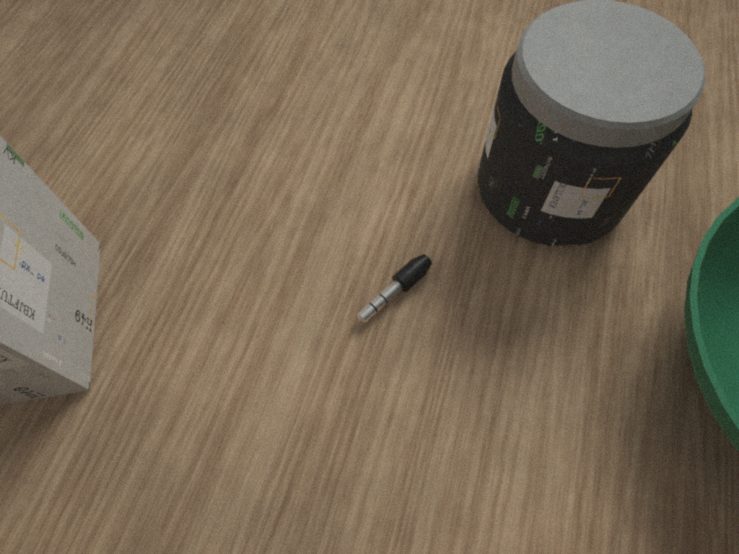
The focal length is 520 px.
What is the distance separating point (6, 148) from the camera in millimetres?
231

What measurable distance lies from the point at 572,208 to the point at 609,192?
1.8cm

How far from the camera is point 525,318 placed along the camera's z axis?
283 millimetres

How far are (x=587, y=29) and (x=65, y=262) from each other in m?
0.278

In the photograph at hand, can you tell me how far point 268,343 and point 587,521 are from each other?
0.575ft

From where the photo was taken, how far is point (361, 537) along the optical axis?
0.775ft

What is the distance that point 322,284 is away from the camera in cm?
29.5

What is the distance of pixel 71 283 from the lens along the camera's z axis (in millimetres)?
269

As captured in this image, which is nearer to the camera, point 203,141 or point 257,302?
point 257,302

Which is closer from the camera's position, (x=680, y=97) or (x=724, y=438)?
(x=680, y=97)

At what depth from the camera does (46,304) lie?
24.3cm

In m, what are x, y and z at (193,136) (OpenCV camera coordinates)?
(-0.116, -0.093, 0.347)

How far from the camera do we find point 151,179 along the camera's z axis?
332mm

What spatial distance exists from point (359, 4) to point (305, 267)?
23.2 cm

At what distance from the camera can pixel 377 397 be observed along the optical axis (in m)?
0.265

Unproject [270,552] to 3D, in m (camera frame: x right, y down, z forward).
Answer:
(-0.044, 0.123, 0.234)

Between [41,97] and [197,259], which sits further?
[41,97]
